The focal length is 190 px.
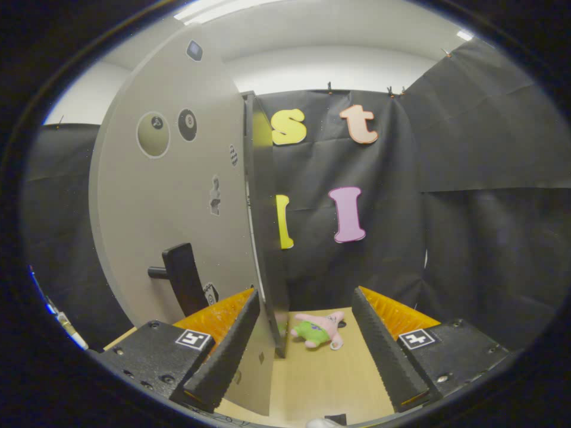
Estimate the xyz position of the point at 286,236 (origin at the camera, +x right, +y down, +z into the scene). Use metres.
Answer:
(0.004, 0.141, 1.025)

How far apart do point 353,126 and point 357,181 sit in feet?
1.18

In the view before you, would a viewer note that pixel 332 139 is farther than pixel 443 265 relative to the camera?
Yes

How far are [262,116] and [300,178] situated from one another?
0.52 meters

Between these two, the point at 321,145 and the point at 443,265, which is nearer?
the point at 443,265

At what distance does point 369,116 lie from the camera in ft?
2.86

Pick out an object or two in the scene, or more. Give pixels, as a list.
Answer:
- light wooden tabletop (326, 380)
- black handle (184, 279)

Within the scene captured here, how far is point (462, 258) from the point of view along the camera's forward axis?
0.54 meters

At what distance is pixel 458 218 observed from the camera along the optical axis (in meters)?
0.57

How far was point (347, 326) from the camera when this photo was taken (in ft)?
2.12

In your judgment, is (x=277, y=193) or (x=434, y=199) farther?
(x=277, y=193)

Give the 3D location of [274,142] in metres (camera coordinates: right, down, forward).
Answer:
(-0.068, -0.452, 0.998)

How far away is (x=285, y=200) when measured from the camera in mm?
1025

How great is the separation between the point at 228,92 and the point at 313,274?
1.01m

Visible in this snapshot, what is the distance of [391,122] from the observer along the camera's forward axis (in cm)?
83.6

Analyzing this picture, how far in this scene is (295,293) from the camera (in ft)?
3.38

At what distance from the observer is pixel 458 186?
54.3 centimetres

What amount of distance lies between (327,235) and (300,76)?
1.20 metres
